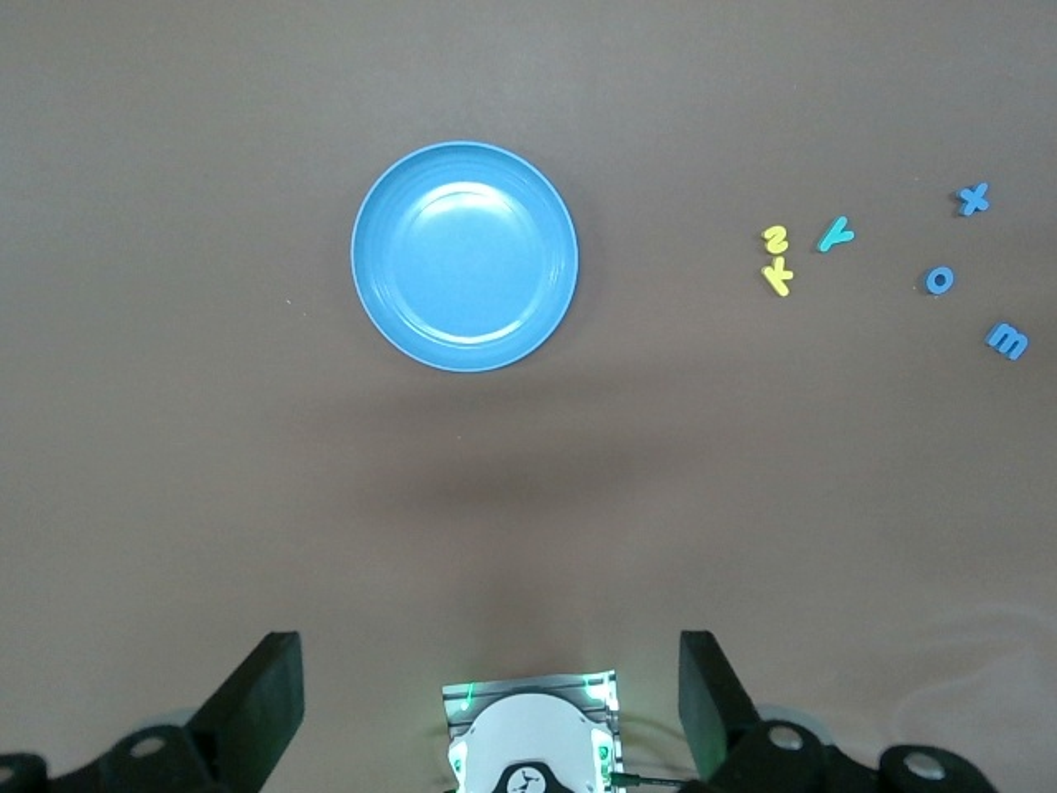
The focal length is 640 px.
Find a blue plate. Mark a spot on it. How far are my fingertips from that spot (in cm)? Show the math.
Where the fingertips would meet: at (493, 645), depth ≈ 16.4 cm
Blue plate: at (464, 235), depth ≈ 57.1 cm
Ahead = object depth − fingertip depth = 57.1 − 16.4 = 40.7 cm
Right of the fingertips ≈ -5.1 cm
Down from the fingertips ≈ -21.3 cm
Total distance = √(ahead² + right² + down²) = √(40.7² + (-5.1)² + (-21.3)²) = 46.2 cm
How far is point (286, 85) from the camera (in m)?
0.54
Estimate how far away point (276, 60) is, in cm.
53.3
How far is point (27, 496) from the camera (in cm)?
63.3
